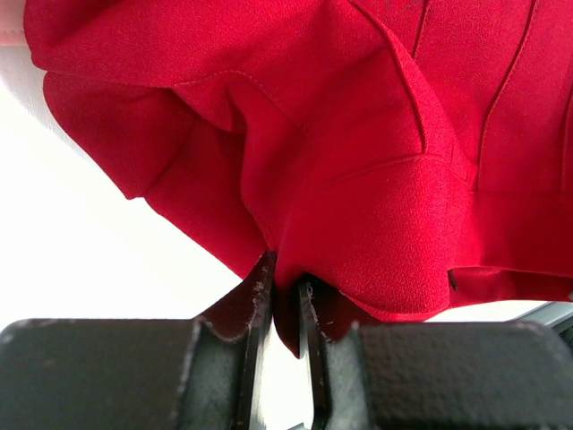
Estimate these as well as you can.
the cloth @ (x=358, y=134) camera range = 11.7 cm
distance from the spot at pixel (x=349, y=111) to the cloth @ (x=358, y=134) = 1.1 cm
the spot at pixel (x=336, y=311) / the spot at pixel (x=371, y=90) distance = 7.9 cm
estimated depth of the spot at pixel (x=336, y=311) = 8.3 cm
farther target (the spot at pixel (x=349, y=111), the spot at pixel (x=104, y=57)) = the spot at pixel (x=349, y=111)
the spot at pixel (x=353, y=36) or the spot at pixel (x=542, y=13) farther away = the spot at pixel (x=542, y=13)
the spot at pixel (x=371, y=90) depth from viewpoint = 12.2 cm
